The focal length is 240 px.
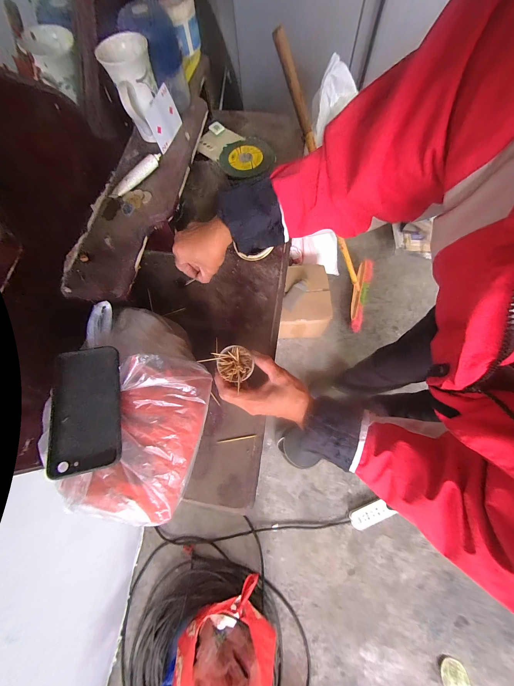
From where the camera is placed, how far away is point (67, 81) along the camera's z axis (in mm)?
372

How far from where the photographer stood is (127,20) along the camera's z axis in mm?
353

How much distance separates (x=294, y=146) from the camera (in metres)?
0.574

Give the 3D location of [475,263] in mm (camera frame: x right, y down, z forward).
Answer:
(184, -67, 198)

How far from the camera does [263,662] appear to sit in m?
0.627

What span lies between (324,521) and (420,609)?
15.41 inches

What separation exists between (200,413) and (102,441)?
111 mm

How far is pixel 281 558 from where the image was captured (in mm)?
909

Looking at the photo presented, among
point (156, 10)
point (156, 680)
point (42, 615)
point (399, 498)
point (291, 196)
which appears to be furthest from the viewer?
point (156, 680)

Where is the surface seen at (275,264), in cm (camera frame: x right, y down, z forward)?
(3.6, -15.6, 46.5)

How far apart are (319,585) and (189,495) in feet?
3.027

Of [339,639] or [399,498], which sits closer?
[399,498]

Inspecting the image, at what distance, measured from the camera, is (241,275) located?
0.457 metres

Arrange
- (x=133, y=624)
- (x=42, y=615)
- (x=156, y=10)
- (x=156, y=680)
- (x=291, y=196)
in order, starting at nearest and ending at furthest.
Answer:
(x=291, y=196) → (x=156, y=10) → (x=42, y=615) → (x=156, y=680) → (x=133, y=624)

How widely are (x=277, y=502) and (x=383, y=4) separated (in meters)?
1.818

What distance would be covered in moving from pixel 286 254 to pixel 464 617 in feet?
4.512

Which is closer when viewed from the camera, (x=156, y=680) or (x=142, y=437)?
(x=142, y=437)

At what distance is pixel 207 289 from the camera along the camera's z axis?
1.491 feet

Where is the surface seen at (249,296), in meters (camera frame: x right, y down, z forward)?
(-0.014, -0.088, 0.441)

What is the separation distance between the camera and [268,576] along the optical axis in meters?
0.883

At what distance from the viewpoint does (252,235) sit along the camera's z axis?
342 mm

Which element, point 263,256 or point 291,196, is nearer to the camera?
point 291,196

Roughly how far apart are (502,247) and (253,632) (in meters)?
1.007
